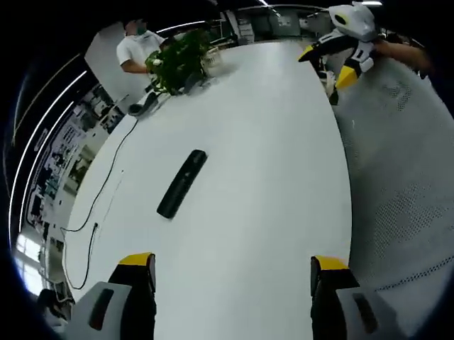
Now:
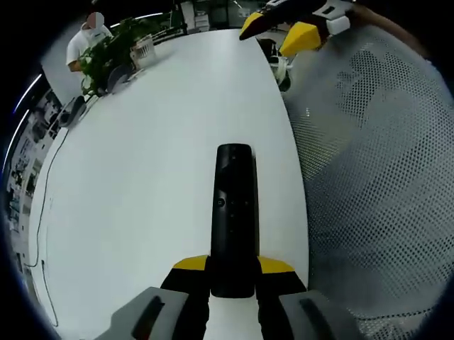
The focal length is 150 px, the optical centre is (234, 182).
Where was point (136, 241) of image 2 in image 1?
[240, 194]
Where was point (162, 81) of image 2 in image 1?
[240, 90]
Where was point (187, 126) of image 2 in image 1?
[274, 126]
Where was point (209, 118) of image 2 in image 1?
[288, 123]
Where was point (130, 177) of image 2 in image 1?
[233, 154]
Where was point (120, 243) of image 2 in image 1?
[222, 197]
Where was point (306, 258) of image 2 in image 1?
[351, 210]
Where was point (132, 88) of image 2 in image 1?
[206, 92]
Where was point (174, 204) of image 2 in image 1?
[272, 171]
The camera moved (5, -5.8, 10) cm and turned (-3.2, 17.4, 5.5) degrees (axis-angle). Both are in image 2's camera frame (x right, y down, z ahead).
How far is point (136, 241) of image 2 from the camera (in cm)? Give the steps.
Same point in image 1: (240, 194)
Lens distortion: too large to triangulate
Depth by eye ≈ 13.6 cm
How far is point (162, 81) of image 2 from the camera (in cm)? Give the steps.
Same point in image 1: (240, 90)
Lens distortion: too large to triangulate
Depth by eye ≈ 29.2 cm
